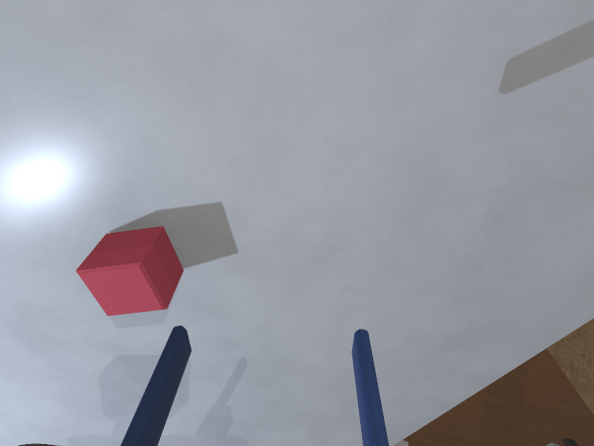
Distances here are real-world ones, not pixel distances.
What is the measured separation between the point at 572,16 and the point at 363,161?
10.5 centimetres

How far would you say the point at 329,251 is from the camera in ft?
0.674

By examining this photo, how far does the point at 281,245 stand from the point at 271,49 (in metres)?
0.107

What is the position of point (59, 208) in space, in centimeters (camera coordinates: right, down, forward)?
(-13.1, -0.8, 19.0)

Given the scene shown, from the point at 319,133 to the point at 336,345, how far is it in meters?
0.170

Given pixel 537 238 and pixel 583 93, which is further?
pixel 537 238

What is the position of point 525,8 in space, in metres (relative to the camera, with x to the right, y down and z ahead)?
(0.095, -0.089, 0.132)

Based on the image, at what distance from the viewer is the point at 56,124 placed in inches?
6.43

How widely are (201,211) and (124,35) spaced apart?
0.089 metres

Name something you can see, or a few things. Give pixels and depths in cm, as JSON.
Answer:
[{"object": "cube", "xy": [132, 271], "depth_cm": 17.0}]

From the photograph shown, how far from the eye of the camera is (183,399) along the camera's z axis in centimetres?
30.1

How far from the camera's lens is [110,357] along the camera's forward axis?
0.267 meters

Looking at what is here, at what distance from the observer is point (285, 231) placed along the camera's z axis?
0.197 m

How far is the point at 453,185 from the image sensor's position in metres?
0.179

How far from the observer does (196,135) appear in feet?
0.542

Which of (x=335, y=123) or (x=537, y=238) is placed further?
(x=537, y=238)

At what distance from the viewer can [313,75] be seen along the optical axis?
14.8cm
